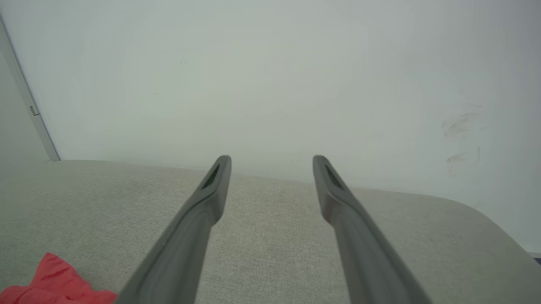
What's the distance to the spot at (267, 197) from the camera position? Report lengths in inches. 15.8 inches
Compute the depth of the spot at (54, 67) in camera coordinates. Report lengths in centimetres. 65.9 centimetres
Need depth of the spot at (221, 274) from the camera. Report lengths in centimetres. 24.9 centimetres
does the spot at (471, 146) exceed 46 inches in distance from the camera no
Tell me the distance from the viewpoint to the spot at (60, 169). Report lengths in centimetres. 50.8 centimetres
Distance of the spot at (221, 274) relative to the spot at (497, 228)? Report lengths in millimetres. 477 millimetres
